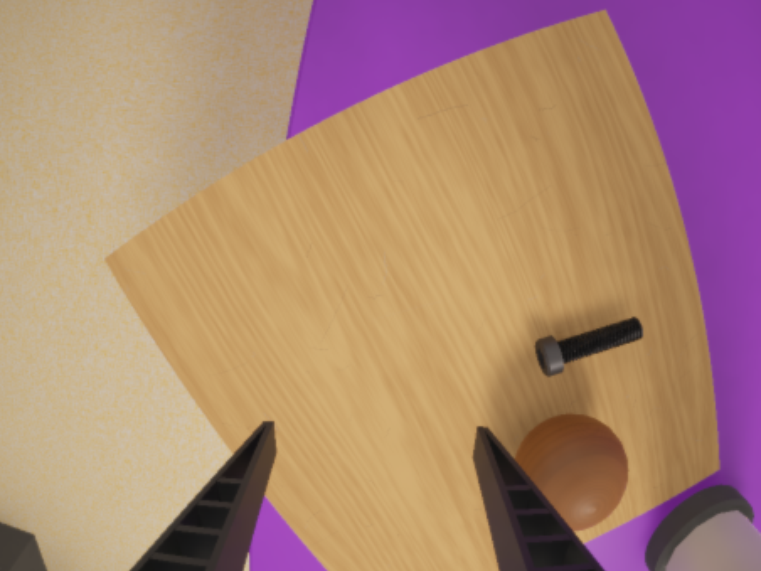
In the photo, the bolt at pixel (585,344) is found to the right of the gripper.
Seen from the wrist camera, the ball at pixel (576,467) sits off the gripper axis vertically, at 5 centimetres down.
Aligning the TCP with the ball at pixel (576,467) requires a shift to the right.
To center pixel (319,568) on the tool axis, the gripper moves 4 centimetres to the left and 16 centimetres down.
